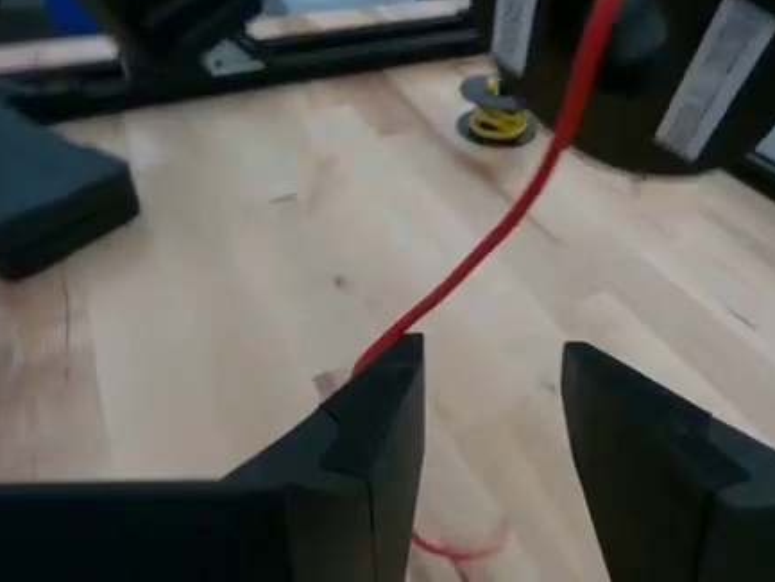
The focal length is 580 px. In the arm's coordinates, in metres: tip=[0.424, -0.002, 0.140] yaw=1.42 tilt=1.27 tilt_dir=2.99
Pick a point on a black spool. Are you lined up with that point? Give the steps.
Black spool: pixel (675, 27)
Spot straight below the gripper: below the image
Gap right in the image ≈ 0.038 m
Gap up in the image ≈ 0.049 m
Image right, in the arm's axes = (cos(yaw), sin(yaw)) = (cos(1.42), sin(1.42)) = (0.150, 0.989)
Image up, in the arm's axes = (-sin(yaw), cos(yaw)) = (-0.989, 0.150)
Move = gap right × image right + gap up × image up = 0.038 × (0.150, 0.989) + 0.049 × (-0.989, 0.150) = (-0.043, 0.045) m
Target = tip + move = (0.424, -0.002) + (-0.043, 0.045) = (0.381, 0.043) m
Length of the move = √((-0.043)² + 0.045²) = 0.062 m
Lined up (within 0.02 m)? 0.062 ≥ 0.02, so no
